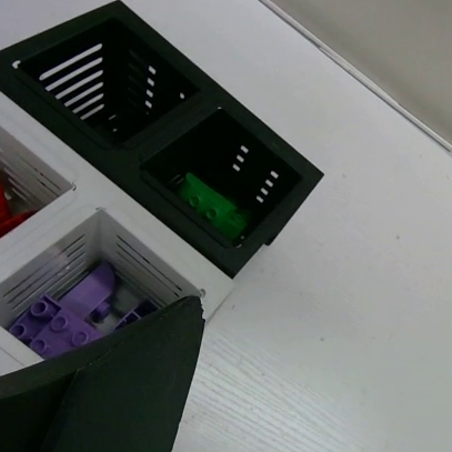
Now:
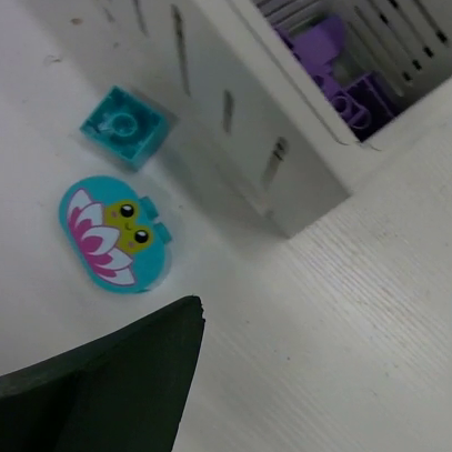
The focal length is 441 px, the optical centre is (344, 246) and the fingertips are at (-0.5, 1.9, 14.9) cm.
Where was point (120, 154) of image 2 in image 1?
out of view
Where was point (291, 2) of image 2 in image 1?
[51, 278]
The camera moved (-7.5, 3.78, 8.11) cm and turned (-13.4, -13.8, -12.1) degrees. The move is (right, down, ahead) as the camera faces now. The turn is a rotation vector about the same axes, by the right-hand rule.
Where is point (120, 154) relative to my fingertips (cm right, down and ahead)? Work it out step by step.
In image 1: out of view, so can't triangulate
Depth ≈ 23.3 cm
Right of the camera ≈ -12.0 cm
Down from the camera ≈ -4.9 cm
Offset = (right, down, depth) − fingertips = (-12.0, -4.9, 23.3) − (-0.5, 1.9, 14.9) = (-11.5, -6.8, 8.4) cm
If I closed now, would that point be between the fingertips? no
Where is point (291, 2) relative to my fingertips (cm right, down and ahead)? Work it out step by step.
In image 1: (51, 278)
Lens distortion: small
Without the rotation = (51, 278) rotated by (13.4, 13.8, 12.1) degrees = (190, 130)
Shift in y = 130 − 2 = 128 px
Pixels from centre = 130 − 246 = -116 px
Depth = (focal length × move down − pixels from centre × move ahead) ÷ shift = (441 × 3.78 − (-116) × 8.11) ÷ 128 = (1666.98 − (-940.76)) ÷ 128 = 2607.74 ÷ 128 = 20.4 cm
Right of the camera = (x − centre x) × depth ÷ focal length = (291 − 344) × 20.4 ÷ 441 = -2.5 cm
Down from the camera = (y − centre y) × depth ÷ focal length = (2 − 246) × 20.4 ÷ 441 = -11.3 cm
Offset = (right, down, depth) − fingertips = (-2.5, -11.3, 20.4) − (-0.5, 1.9, 14.9) = (-2.0, -13.2, 5.5) cm
If I closed now, would that point be between the fingertips? no
